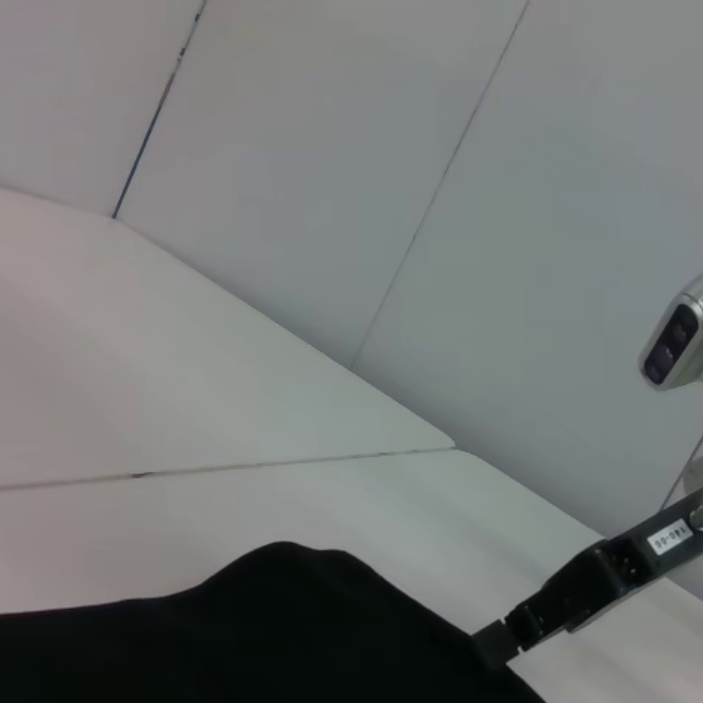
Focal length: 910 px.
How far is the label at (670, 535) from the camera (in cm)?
46.6
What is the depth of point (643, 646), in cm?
66.1
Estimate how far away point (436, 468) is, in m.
0.826
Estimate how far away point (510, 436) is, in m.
0.941
